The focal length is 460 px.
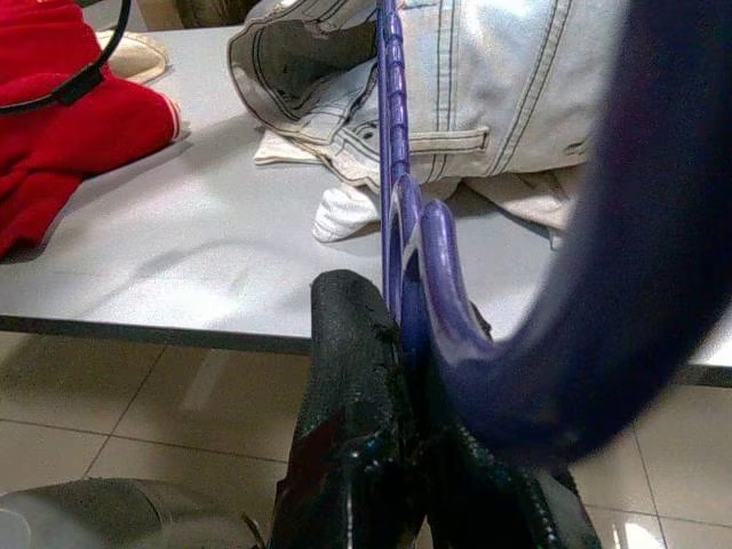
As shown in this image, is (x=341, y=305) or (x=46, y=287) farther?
(x=46, y=287)

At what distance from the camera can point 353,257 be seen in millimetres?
278

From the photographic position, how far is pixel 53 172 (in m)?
0.390

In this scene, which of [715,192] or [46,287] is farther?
[46,287]

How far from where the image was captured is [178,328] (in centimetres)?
25.0

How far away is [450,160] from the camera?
0.805 feet

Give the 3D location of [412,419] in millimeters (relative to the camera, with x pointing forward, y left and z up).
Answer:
(64, -6, -20)

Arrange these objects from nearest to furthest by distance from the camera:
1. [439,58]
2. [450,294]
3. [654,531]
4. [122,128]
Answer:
1. [450,294]
2. [439,58]
3. [122,128]
4. [654,531]

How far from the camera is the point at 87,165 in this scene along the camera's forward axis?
40.4 centimetres

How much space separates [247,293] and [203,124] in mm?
261

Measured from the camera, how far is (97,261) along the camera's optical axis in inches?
11.95

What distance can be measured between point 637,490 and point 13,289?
0.946 m

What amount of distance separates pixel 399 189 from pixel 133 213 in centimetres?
29.7

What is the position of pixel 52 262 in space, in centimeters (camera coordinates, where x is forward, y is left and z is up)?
(30.6, 21.0, 0.6)

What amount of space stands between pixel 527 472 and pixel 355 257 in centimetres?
22.1

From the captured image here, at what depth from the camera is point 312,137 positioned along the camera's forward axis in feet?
1.208

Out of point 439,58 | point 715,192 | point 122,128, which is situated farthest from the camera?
point 122,128

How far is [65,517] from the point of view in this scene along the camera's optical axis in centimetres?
29.7

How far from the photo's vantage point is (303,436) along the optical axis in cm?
6.1

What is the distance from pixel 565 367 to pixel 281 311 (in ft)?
0.692

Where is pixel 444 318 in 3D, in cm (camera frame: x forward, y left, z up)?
(6.4, -1.0, -0.7)

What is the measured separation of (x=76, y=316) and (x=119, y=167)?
203mm

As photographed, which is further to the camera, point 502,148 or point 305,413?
point 502,148
